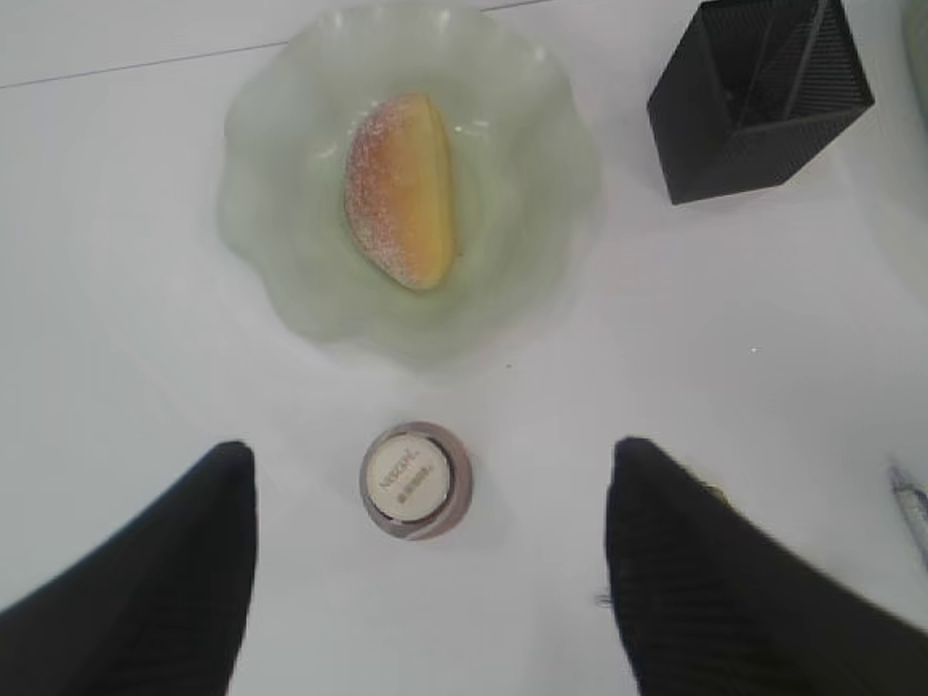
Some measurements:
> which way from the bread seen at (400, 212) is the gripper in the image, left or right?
right
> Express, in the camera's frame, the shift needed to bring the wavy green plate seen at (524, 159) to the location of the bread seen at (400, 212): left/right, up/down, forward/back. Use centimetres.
left: 7.5 cm, down: 3.8 cm, back: 5.1 cm
